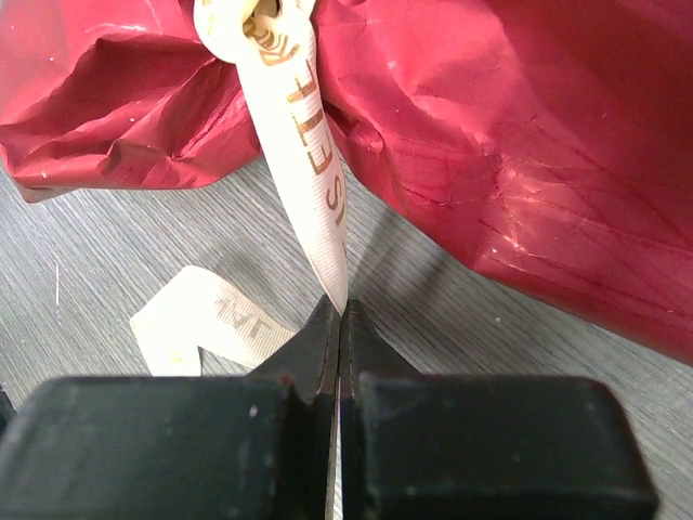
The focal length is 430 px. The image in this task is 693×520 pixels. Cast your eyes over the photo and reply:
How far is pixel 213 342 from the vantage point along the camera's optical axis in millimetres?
169

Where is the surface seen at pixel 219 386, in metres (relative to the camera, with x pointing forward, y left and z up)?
(0.034, 0.010, -0.010)

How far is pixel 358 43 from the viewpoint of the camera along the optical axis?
0.292 ft

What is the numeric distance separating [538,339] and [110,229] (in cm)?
20.5

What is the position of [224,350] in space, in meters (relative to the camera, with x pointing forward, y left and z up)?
(0.170, 0.050, -0.037)

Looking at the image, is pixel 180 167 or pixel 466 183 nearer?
pixel 466 183

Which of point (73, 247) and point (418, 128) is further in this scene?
point (73, 247)

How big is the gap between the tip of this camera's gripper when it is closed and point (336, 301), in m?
0.027

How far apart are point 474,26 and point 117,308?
0.692ft

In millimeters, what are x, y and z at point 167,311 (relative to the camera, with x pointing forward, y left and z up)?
(174, 75, -21)

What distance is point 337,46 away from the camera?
9.0cm

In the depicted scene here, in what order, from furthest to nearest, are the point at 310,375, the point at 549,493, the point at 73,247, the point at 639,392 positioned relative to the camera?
the point at 73,247, the point at 639,392, the point at 310,375, the point at 549,493

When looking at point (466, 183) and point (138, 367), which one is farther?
point (138, 367)

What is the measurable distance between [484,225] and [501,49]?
3.5cm

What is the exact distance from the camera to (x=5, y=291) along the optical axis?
27.0 cm

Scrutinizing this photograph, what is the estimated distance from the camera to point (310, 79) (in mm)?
96

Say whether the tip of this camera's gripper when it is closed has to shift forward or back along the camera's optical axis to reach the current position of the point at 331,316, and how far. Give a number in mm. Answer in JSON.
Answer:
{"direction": "back", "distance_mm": 27}

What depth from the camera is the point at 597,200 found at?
7.5cm

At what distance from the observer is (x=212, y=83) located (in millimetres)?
124

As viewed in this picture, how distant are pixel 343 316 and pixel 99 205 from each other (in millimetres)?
168

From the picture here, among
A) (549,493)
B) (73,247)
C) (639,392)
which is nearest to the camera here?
(549,493)

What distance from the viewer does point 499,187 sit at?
0.087 metres

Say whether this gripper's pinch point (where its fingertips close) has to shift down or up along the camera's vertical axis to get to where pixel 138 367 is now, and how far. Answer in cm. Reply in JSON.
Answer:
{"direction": "down", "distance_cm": 3.6}

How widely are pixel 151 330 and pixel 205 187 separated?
6.9 centimetres

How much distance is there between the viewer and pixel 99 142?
0.130m

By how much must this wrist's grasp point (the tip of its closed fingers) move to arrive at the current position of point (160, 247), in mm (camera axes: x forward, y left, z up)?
(50, 85, 24)
